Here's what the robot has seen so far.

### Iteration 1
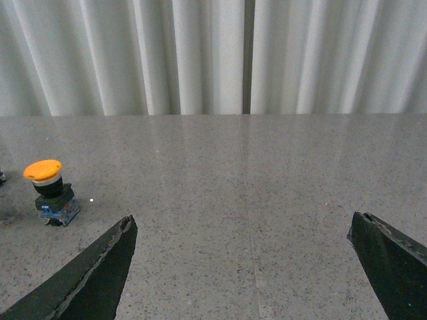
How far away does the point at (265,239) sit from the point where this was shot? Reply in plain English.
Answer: Around 310 mm.
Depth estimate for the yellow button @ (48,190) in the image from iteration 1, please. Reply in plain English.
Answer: The depth is 304 mm.
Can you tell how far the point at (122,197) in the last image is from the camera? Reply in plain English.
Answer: It's 379 mm away.

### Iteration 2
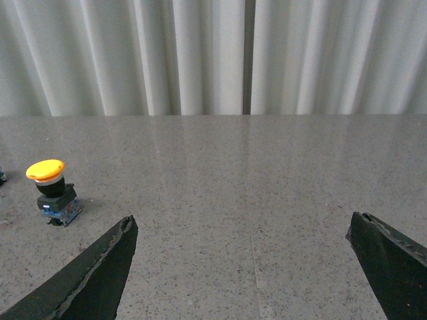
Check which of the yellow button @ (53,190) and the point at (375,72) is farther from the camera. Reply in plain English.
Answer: The point at (375,72).
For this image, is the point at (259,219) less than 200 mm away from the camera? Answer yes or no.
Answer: no
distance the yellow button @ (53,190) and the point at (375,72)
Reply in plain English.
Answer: I get 729 mm.
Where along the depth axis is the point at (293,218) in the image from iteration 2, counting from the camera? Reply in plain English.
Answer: 342 mm, roughly.
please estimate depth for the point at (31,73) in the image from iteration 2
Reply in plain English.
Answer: Somewhere near 682 mm.
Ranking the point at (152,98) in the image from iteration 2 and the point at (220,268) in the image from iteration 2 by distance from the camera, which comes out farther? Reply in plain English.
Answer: The point at (152,98) in the image from iteration 2 is more distant.
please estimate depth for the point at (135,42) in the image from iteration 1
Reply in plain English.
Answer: It's roughly 635 mm from the lens.
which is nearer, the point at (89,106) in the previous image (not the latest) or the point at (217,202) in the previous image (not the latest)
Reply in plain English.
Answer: The point at (217,202) in the previous image (not the latest) is nearer the lens.
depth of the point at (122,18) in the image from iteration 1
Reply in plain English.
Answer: Roughly 611 mm from the viewpoint.
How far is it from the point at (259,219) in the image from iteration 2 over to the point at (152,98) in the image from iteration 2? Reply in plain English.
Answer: It's about 461 mm.
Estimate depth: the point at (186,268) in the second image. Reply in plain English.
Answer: It's about 276 mm away.
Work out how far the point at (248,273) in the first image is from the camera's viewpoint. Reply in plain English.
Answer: Estimated at 269 mm.
